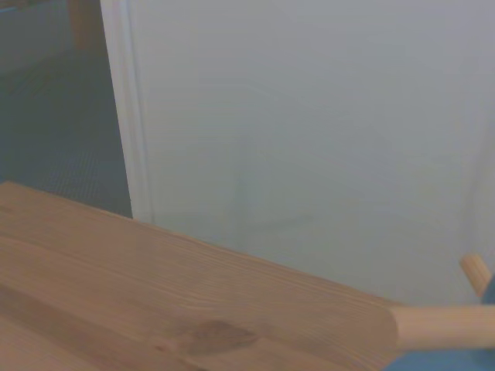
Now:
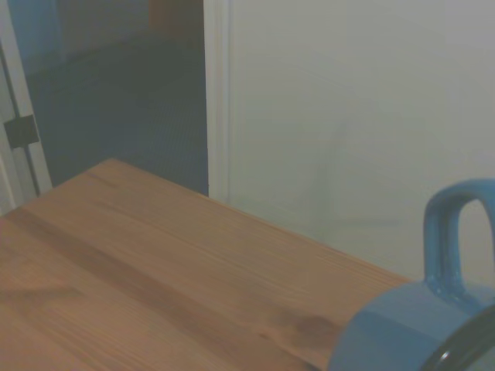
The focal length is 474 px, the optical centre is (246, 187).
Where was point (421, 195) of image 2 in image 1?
[332, 191]
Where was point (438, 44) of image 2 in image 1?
[329, 44]
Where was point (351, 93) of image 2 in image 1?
[256, 96]
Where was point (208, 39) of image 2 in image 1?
[111, 51]
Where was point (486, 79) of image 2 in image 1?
[376, 75]
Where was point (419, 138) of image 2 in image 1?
[324, 136]
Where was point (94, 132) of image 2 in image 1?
[16, 155]
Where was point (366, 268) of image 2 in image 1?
[267, 267]
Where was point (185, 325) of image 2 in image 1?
[77, 348]
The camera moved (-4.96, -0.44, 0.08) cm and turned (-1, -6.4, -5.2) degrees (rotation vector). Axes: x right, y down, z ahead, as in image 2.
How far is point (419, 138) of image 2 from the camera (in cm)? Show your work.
In image 1: (324, 136)
Lens distortion: small
Without the rotation = (324, 136) rotated by (1, 6.4, 5.2) degrees = (385, 136)
Disparity in x = 385 − 419 = -34 px
Pixels from centre = 385 − 246 = 139 px
Depth = (focal length × move right − pixels from centre × move ahead) / disparity = (474 × (-4.96) − 139 × 0.08) / (-34) = (-2351.04 − 11.12) / (-34) = -2362.16 / (-34) = 69.5 cm
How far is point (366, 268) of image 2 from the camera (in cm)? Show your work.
In image 1: (267, 267)
Lens distortion: small
Without the rotation = (267, 267) rotated by (1, 6.4, 5.2) degrees = (313, 263)
Disparity in x = 313 − 366 = -53 px
Pixels from centre = 313 − 246 = 67 px
Depth = (focal length × move right − pixels from centre × move ahead) / disparity = (474 × (-4.96) − 67 × 0.08) / (-53) = (-2351.04 − 5.36) / (-53) = -2356.4 / (-53) = 44.5 cm
